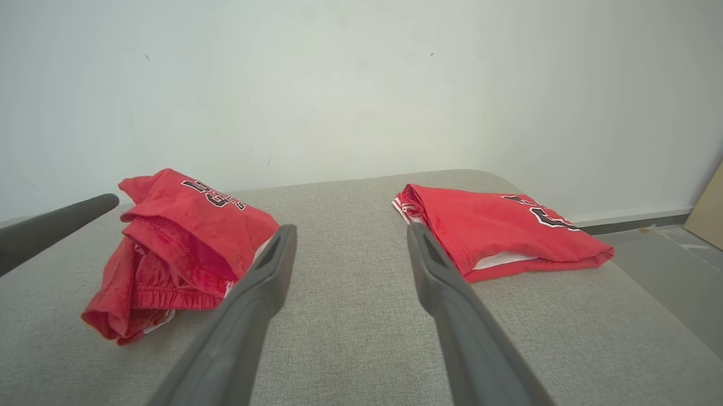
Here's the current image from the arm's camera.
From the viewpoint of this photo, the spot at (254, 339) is 2.8 inches away.
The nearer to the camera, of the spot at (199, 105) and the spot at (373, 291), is the spot at (373, 291).
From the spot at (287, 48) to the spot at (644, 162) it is 38.5 inches.
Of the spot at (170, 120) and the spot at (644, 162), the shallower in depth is the spot at (170, 120).
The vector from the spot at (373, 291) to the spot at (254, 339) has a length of 8.5 inches.
